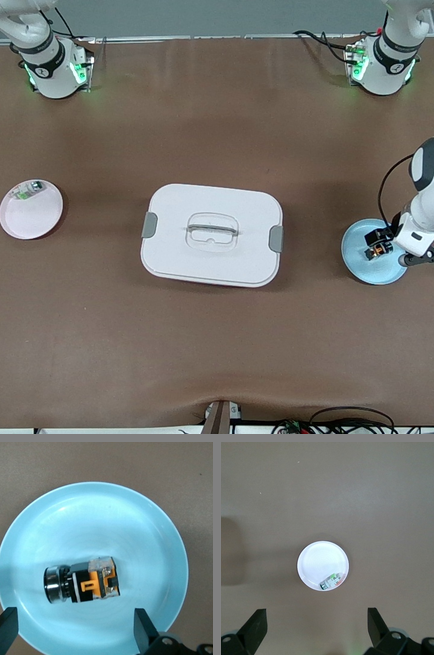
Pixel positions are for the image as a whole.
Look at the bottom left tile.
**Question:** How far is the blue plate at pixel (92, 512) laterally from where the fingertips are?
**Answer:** right: 1.4cm

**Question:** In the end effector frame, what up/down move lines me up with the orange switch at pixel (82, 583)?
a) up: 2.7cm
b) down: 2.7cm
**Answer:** a

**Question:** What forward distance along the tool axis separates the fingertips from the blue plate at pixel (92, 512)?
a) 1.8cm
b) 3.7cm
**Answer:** b

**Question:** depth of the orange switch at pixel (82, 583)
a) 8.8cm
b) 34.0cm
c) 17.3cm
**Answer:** c

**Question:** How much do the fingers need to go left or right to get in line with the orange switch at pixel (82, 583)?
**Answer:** right: 0.6cm

